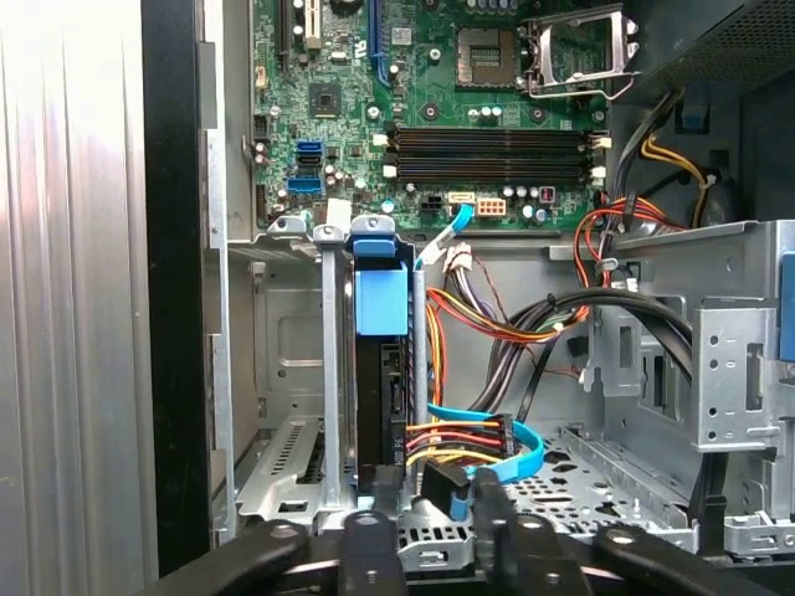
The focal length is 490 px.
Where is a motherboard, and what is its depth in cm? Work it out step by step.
Position in the image: (395, 111)
Opposite edges: (254, 115), (605, 115)
Span in the image = 605 - 254 = 351 px
Actual span ~ 24.2 cm
Depth = focal length * actual span / span in the image = 490 * 24.2 / 351 = 33.8 cm
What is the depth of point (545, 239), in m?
0.357
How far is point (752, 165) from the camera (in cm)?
35.5
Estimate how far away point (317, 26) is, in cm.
32.0
